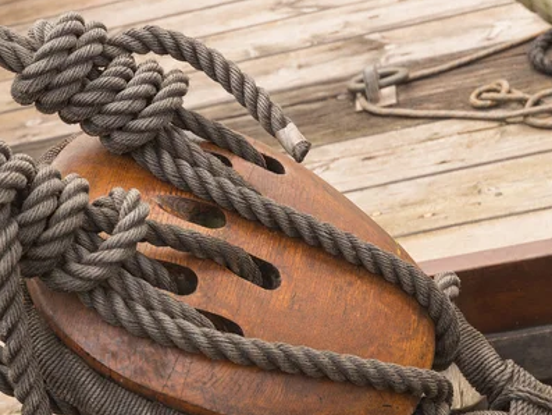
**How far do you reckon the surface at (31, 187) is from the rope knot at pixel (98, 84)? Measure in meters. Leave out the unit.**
0.12

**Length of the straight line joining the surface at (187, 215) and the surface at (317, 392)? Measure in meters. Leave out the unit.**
0.20

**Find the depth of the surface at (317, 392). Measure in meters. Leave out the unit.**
1.47

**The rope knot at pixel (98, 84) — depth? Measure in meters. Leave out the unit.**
1.48

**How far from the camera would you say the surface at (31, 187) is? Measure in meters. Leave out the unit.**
1.43

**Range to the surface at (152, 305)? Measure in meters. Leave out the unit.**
1.45

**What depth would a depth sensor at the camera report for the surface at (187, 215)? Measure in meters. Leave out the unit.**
1.51

